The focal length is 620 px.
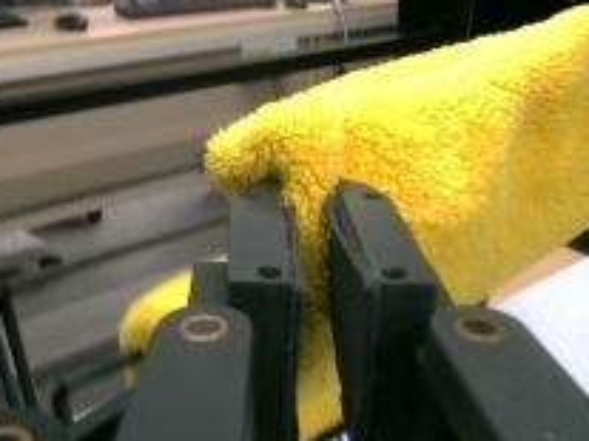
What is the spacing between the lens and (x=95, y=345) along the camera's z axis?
152.0cm

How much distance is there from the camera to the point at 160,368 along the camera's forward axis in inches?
2.36

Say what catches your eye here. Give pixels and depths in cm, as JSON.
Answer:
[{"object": "keyboard", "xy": [192, 1], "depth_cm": 161.5}]

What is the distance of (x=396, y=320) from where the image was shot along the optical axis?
7.8 cm

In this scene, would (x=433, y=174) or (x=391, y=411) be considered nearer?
(x=391, y=411)

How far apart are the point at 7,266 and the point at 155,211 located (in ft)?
1.941

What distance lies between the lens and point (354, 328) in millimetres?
84

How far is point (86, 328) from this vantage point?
1577mm

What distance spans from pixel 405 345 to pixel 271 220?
0.093 feet

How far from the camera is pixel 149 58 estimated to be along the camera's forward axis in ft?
4.507

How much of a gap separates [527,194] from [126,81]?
99.0 cm

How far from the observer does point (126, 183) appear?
4.927 feet

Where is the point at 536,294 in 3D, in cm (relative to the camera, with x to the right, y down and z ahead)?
(24.8, 7.6, 66.2)

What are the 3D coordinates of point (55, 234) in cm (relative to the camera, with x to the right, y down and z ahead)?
(-79.4, 4.8, 199.4)

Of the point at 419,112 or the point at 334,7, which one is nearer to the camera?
the point at 419,112

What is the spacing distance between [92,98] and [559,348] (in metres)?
0.793

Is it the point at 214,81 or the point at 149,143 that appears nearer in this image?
the point at 214,81

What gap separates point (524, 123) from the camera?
0.522 feet
